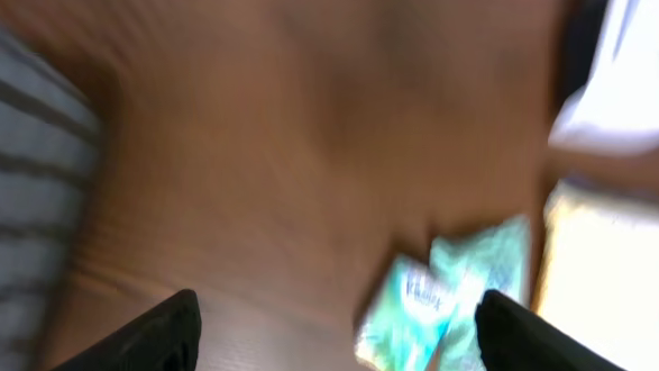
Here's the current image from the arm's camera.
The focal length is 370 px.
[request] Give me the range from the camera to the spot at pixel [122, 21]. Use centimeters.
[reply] 30.8cm
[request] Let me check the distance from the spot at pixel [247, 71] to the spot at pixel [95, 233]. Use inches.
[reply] 7.0in
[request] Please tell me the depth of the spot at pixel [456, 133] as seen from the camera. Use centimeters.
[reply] 30.4cm
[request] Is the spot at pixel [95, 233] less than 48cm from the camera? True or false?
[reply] true
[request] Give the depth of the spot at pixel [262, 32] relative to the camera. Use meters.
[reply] 0.309m
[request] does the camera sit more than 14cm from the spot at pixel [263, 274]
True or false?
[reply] true
